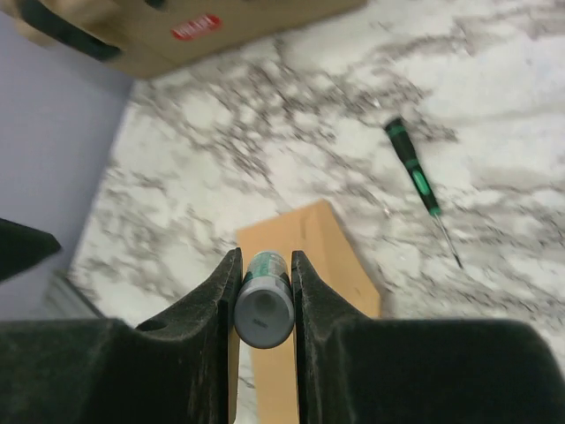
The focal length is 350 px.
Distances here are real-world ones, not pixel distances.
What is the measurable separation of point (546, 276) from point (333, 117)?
0.799 feet

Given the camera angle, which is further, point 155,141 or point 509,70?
point 155,141

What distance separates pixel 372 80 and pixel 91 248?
53.7cm

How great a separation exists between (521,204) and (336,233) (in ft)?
0.527

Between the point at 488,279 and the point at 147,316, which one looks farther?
the point at 147,316

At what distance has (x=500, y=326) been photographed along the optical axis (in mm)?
34

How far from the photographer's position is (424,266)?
305 mm

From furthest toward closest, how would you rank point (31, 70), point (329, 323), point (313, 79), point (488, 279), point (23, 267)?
point (31, 70) > point (313, 79) > point (488, 279) > point (23, 267) > point (329, 323)

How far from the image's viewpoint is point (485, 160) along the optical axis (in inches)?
11.49

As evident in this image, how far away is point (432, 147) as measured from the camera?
31.8 cm

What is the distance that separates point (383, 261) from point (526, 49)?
21.8 cm

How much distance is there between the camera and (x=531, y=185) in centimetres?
27.1

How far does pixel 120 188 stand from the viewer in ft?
1.926

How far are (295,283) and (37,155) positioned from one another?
63.9cm

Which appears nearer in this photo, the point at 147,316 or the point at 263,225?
the point at 263,225

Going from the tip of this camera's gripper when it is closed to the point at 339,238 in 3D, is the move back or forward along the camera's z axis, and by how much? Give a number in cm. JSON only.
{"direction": "forward", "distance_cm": 20.3}

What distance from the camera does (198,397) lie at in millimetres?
68

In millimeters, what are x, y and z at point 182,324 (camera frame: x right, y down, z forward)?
(-22, 24, 74)

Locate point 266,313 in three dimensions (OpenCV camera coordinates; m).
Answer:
(-0.006, 0.032, 0.111)

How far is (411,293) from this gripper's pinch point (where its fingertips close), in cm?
20.3

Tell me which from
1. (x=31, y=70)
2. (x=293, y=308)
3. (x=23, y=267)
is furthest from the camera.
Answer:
(x=31, y=70)

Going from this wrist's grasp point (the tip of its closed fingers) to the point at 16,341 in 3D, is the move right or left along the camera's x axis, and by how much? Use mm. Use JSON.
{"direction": "left", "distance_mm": 20}

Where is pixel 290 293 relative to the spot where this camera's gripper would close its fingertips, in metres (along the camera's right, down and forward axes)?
(0.007, 0.007, -0.034)

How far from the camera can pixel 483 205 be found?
0.943ft

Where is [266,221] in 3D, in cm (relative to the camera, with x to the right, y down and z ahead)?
(-2.2, 0.8, 40.6)

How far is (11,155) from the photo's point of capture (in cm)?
55.1

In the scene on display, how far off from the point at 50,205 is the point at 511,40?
713mm
